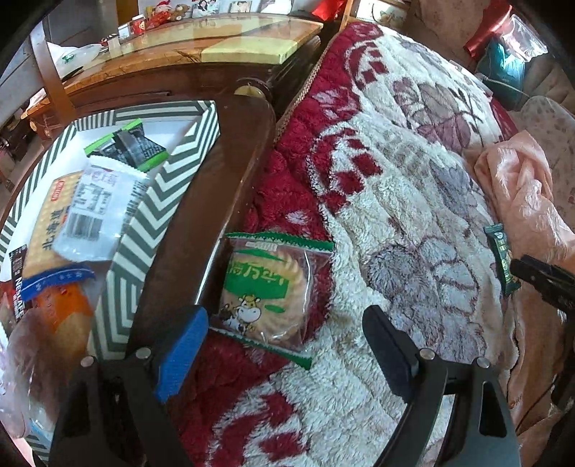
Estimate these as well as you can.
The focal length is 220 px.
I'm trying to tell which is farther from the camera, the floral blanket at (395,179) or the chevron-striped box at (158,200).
floral blanket
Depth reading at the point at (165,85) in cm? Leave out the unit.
37.3
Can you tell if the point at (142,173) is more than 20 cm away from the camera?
no
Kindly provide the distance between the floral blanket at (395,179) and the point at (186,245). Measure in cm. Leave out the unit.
19.2
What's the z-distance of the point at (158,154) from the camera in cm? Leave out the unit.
15.1
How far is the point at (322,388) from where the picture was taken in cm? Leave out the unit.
11.2
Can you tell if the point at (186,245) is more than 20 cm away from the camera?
no
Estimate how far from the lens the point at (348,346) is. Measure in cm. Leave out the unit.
12.2
